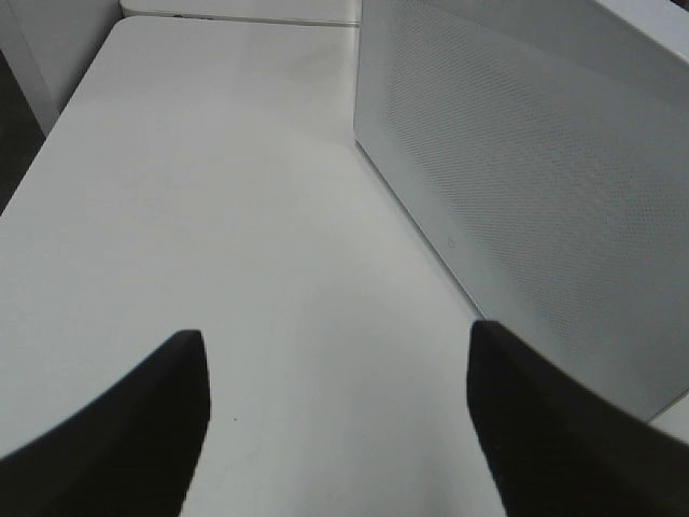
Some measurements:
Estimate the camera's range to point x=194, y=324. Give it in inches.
About 16 inches.
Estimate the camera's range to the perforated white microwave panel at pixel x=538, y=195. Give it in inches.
About 12 inches.
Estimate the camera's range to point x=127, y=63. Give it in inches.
About 25 inches.
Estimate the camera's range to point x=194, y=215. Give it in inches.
About 19 inches.
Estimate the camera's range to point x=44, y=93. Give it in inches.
About 22 inches.
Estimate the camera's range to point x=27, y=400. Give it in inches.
About 14 inches.
